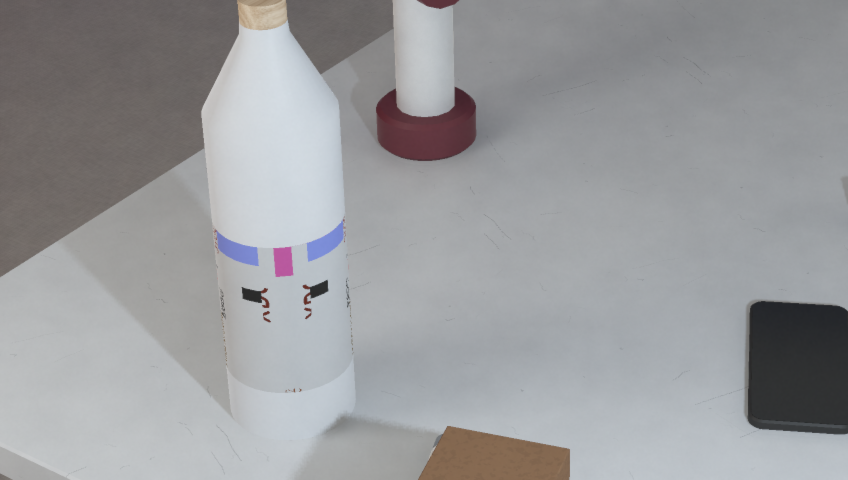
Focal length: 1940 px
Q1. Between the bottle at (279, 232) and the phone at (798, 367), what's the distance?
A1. Straight line: 39 centimetres.

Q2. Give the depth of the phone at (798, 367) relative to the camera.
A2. The camera is 137 centimetres from the phone at (798, 367).

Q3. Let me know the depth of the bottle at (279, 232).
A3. Roughly 124 centimetres.

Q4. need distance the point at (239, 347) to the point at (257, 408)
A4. Close to 5 centimetres.

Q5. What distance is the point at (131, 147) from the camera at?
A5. Looks like 313 centimetres.

